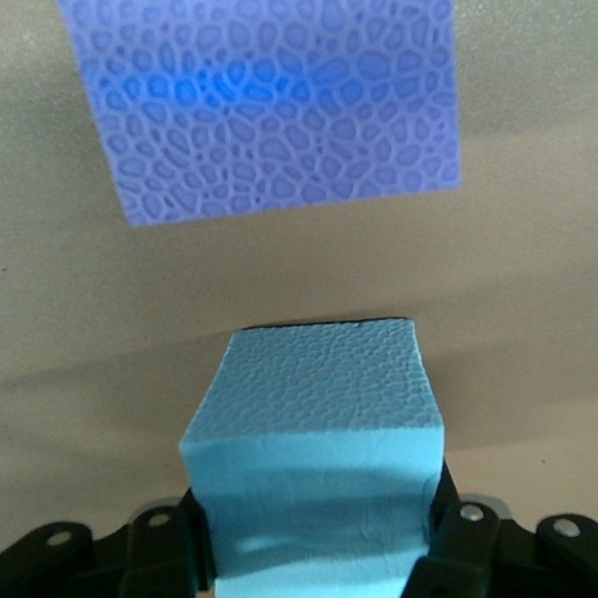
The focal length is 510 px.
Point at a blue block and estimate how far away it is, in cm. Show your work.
Location: (314, 440)
Endpoints: (183, 458), (441, 458)
Span in pixels = 441 - 183 = 258 px
Physical span ≈ 6.0 cm
Distance = focal length × physical span / span in pixels = 510 × 6.0 / 258 = 11.9 cm
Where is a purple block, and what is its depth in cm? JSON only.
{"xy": [249, 90], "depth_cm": 8.6}
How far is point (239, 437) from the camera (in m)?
0.119
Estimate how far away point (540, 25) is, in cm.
13.3
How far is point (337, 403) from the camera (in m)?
0.129
